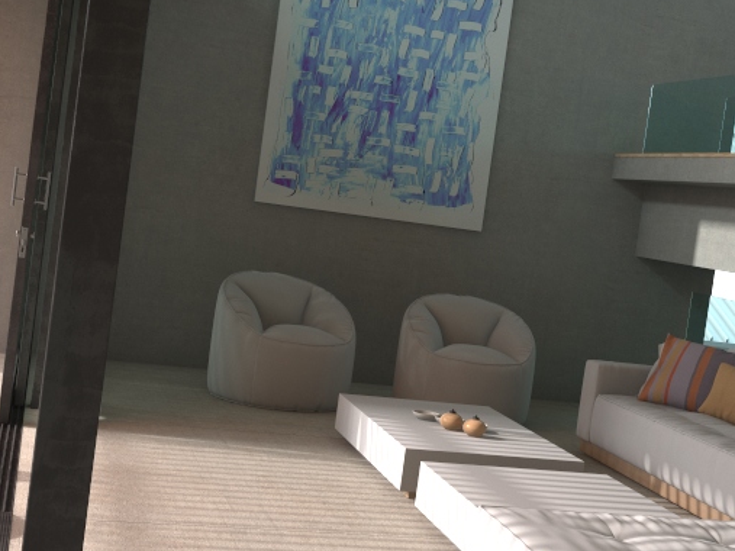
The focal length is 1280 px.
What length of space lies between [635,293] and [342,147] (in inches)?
103

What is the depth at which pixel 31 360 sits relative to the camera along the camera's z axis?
341 inches

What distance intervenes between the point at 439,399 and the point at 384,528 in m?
2.77

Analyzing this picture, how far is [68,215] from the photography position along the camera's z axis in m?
2.70

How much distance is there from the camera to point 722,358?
287 inches

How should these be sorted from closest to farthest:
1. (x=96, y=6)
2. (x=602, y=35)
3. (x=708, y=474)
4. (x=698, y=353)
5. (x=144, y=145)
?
(x=96, y=6)
(x=708, y=474)
(x=698, y=353)
(x=144, y=145)
(x=602, y=35)

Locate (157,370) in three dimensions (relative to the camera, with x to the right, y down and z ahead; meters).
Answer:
(-1.43, 0.65, 8.90)

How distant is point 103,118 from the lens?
2.70 m

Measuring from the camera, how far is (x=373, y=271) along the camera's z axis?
9.48 m

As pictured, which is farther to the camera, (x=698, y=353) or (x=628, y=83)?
(x=628, y=83)

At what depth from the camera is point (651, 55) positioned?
984 centimetres

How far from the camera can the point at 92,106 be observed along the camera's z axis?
269 cm

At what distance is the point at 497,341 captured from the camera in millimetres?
8538

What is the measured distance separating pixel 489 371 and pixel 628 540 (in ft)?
13.2

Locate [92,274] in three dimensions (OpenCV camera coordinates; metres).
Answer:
(-0.57, 0.00, 2.72)

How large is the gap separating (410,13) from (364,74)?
22.3 inches

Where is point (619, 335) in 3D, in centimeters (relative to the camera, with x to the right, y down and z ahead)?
(199, 47, 999)

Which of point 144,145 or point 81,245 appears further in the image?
point 144,145

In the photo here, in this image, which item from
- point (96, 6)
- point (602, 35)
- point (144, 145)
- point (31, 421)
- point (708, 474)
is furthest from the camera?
point (602, 35)

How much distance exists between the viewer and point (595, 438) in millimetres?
7468

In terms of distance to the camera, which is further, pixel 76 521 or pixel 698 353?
pixel 698 353

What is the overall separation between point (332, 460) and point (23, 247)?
1.87 m

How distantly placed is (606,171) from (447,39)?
64.0 inches
